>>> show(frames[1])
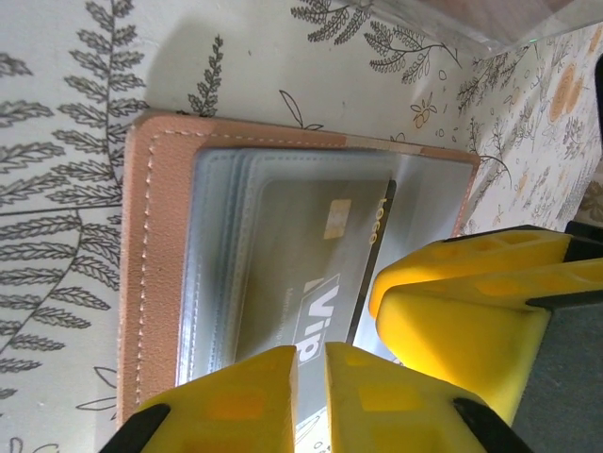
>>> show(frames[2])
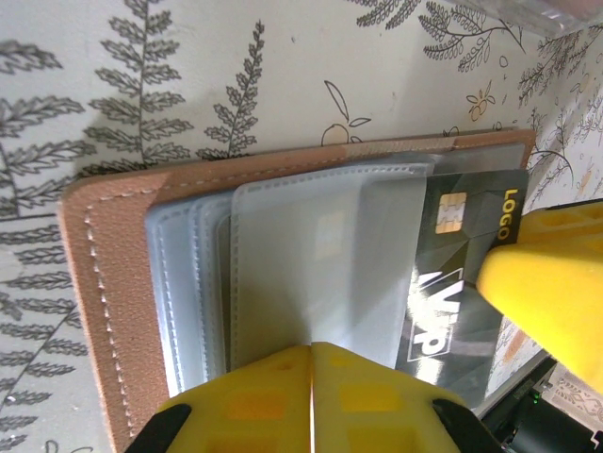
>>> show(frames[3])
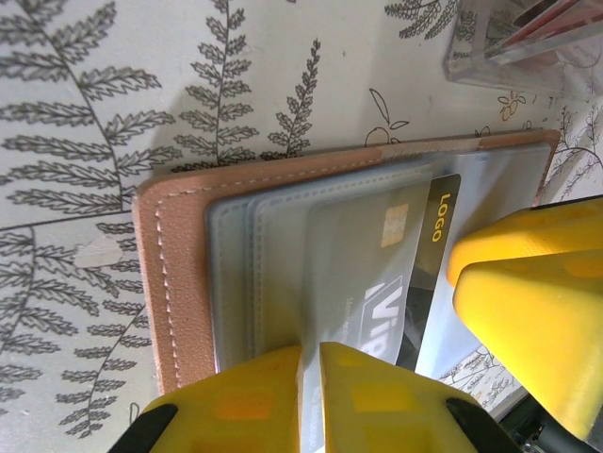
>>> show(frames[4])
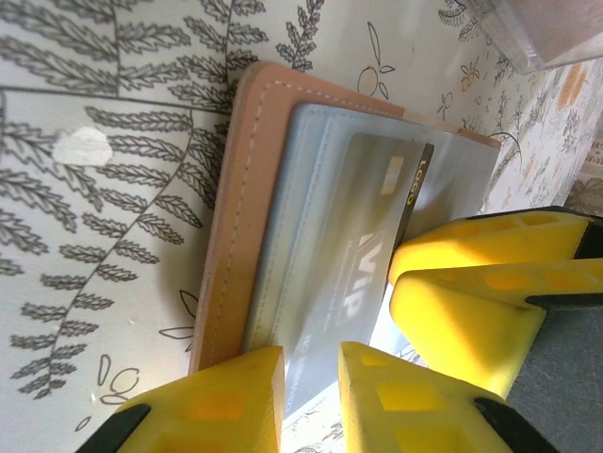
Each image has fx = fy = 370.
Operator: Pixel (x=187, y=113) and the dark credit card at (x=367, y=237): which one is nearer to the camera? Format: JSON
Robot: {"value": "pixel (x=187, y=113)"}
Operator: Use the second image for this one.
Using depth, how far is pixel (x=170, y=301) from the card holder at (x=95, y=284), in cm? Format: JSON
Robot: {"value_cm": 1.3}
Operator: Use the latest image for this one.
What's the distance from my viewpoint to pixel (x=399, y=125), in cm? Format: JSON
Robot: {"value_cm": 9.9}
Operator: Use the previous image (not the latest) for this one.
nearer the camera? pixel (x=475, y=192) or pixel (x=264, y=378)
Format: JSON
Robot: {"value": "pixel (x=264, y=378)"}
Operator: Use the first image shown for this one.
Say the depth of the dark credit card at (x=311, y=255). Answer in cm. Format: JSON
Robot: {"value_cm": 10.3}
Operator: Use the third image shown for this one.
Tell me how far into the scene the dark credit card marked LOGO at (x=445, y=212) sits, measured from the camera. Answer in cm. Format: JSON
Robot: {"value_cm": 11.7}
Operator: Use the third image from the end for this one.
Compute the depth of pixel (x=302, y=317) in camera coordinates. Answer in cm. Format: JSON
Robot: {"value_cm": 8.6}
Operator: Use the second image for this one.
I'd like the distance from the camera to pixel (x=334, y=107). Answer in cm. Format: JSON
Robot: {"value_cm": 8.2}
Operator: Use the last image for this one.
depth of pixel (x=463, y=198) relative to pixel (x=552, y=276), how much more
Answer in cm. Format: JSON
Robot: {"value_cm": 7.7}
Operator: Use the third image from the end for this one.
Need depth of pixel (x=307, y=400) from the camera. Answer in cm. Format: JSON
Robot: {"value_cm": 6.4}
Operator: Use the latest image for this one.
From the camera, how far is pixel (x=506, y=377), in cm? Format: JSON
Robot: {"value_cm": 8.5}
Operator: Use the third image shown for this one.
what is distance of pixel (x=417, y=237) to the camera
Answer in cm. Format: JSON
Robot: {"value_cm": 11.2}
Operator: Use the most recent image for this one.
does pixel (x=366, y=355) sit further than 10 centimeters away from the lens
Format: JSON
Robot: {"value": false}
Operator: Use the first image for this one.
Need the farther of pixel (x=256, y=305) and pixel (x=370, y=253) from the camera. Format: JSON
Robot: {"value": "pixel (x=370, y=253)"}
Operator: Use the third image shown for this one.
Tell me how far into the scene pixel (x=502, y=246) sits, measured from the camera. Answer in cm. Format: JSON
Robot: {"value_cm": 11.4}
